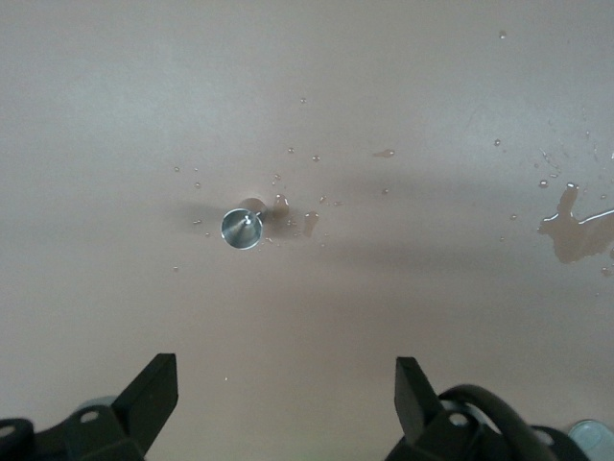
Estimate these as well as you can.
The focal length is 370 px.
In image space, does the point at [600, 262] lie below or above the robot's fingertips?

The point at [600, 262] appears above the robot's fingertips in the picture.

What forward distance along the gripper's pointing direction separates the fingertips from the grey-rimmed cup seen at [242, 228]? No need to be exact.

Close to 0.28 m.

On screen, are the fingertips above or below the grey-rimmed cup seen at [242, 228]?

In the picture, the fingertips are below the grey-rimmed cup seen at [242, 228].

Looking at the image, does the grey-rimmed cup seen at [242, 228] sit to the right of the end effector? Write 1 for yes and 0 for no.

0

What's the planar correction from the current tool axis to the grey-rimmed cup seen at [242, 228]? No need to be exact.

Shift 0.07 m left and 0.05 m up.

